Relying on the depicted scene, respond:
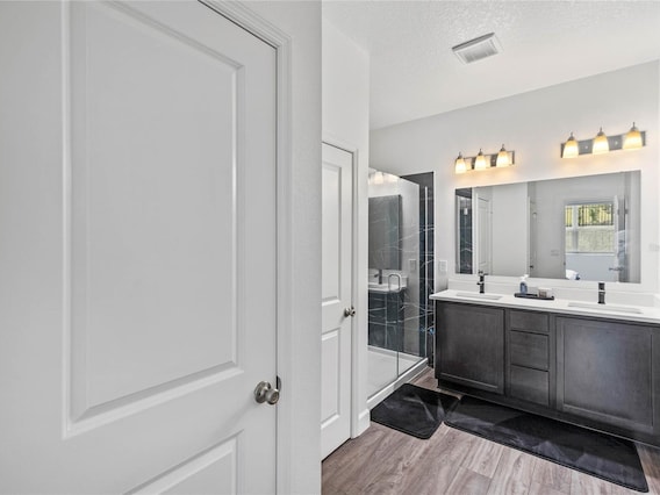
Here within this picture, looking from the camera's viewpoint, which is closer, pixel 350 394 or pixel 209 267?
pixel 209 267

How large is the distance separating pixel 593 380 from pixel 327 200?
2.21 m

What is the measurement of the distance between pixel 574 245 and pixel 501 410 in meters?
1.46

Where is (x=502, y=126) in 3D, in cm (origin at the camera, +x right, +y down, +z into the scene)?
(159, -112, 334)

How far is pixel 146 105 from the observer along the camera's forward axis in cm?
82

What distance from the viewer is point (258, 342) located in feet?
3.57

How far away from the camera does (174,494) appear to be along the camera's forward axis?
884mm

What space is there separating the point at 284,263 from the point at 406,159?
3060 mm

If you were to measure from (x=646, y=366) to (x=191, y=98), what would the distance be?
3004 mm

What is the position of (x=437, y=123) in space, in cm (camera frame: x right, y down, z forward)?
(109, -126, 367)

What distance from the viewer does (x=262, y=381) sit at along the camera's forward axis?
1.09m

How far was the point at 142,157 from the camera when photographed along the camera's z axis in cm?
81

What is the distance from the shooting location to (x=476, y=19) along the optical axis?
7.06 ft

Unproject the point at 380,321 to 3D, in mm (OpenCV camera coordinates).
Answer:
(443, 654, 3165)

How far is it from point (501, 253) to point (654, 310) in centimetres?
111

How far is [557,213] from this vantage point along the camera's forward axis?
10.1 feet

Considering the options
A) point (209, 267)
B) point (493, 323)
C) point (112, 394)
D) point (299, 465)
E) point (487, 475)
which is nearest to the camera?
point (112, 394)

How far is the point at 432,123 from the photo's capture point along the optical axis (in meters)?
3.70

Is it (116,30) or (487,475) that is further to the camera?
(487,475)

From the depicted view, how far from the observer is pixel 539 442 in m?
2.41

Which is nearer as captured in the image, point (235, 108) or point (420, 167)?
point (235, 108)

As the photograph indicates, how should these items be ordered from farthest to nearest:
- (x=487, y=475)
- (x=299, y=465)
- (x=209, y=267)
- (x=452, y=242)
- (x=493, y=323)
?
1. (x=452, y=242)
2. (x=493, y=323)
3. (x=487, y=475)
4. (x=299, y=465)
5. (x=209, y=267)

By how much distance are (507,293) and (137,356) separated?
127 inches
